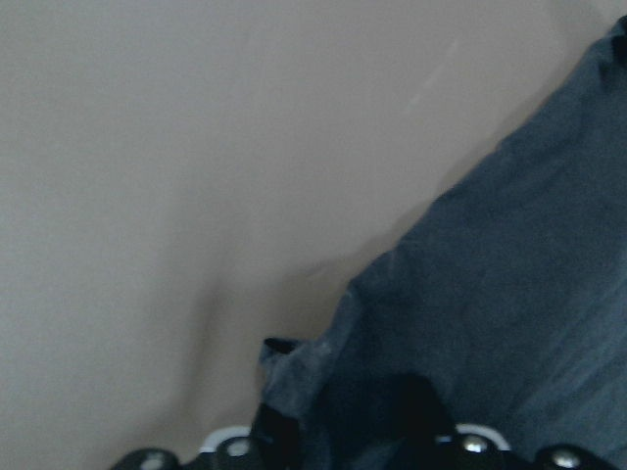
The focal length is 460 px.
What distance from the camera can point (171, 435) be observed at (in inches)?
5.90

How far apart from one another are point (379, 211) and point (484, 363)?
7.2cm

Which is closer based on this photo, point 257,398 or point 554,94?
point 257,398

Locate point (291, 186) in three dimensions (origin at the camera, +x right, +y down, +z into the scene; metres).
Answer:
(-0.008, -0.019, 0.171)

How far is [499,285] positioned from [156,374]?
0.13 meters

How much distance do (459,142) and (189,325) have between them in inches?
5.35

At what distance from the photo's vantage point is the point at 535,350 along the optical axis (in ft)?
0.60

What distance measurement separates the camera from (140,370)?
0.486ft

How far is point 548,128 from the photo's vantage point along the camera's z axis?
209mm

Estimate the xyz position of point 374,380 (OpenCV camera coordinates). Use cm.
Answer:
(2.1, 4.9, 15.7)

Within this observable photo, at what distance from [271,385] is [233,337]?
0.085ft

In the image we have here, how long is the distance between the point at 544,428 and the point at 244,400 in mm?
118

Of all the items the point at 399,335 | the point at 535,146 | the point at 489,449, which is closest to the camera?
the point at 489,449

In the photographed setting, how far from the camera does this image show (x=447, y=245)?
0.18 m

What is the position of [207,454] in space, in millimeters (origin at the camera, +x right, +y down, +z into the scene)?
(-24, 49, 103)

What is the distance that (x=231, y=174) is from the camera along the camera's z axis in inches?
6.43

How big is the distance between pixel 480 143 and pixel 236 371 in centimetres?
14.2

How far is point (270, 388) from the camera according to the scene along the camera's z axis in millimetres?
141

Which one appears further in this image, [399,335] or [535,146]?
[535,146]

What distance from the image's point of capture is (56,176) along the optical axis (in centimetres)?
14.5

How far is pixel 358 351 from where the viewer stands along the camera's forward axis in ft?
0.52

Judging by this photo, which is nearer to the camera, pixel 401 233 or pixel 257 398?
pixel 257 398

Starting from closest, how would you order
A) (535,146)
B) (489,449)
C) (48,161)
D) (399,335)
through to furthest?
(489,449), (48,161), (399,335), (535,146)
